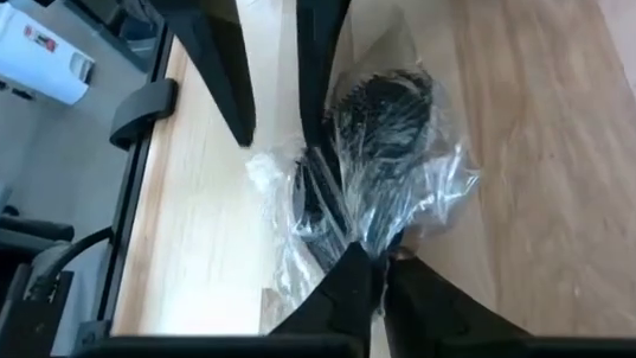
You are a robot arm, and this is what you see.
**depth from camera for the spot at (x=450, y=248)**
Estimated at 11.7 cm.

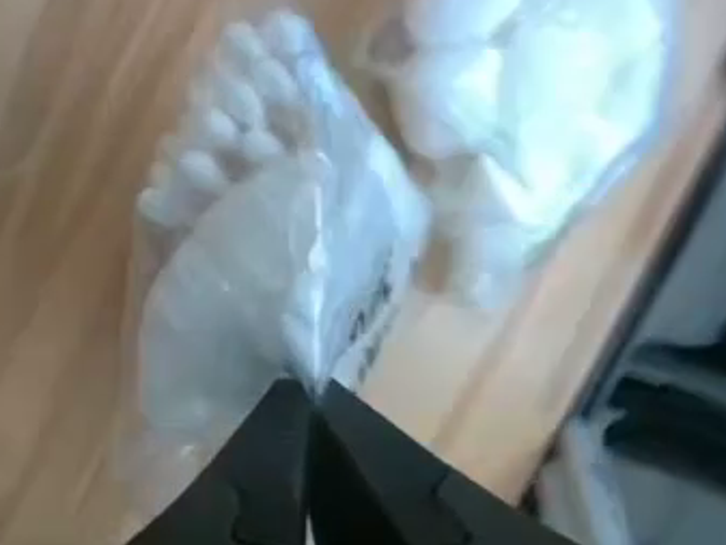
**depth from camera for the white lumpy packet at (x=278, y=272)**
Estimated at 10.9 cm.

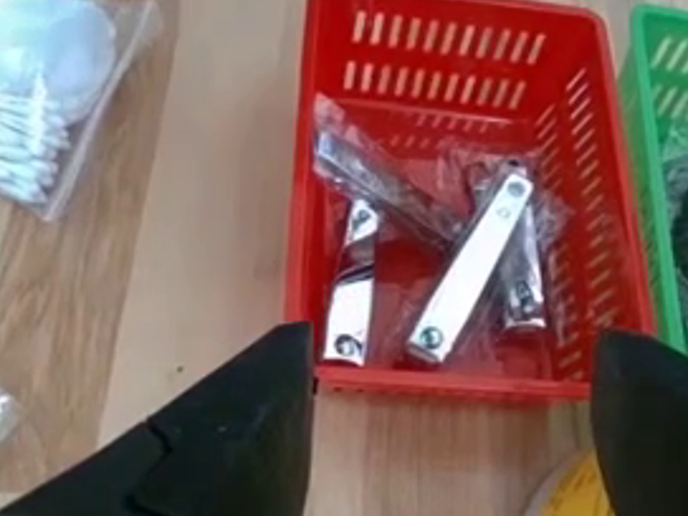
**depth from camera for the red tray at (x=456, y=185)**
Estimated at 32.6 cm.

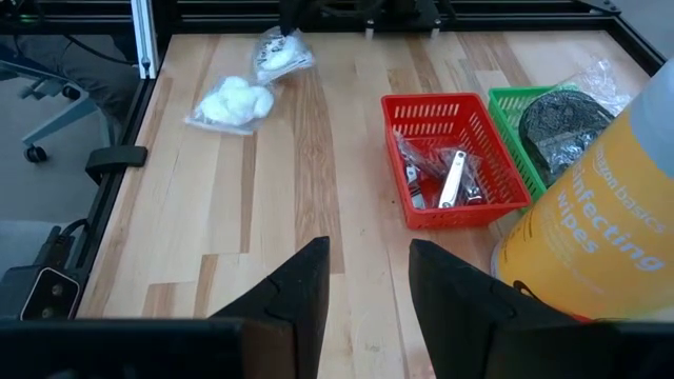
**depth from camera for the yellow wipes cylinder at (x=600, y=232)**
Estimated at 19.6 cm.

